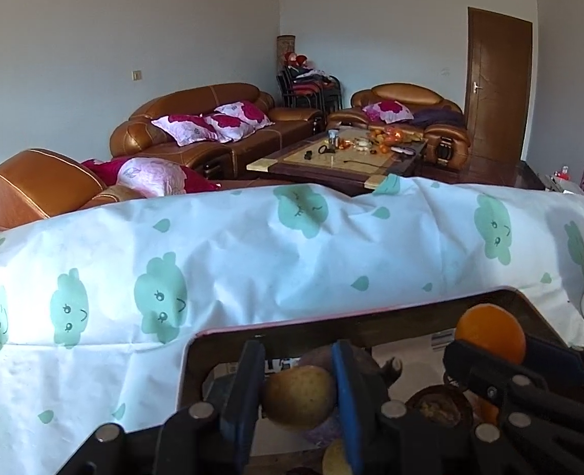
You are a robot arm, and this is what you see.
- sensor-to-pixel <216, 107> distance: 9 ft.
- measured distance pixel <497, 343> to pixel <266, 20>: 15 ft.
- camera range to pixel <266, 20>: 12 ft.
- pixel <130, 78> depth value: 7 ft.
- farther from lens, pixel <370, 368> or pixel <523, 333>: Pixel <523, 333>.
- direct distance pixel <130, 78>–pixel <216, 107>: 3 ft.
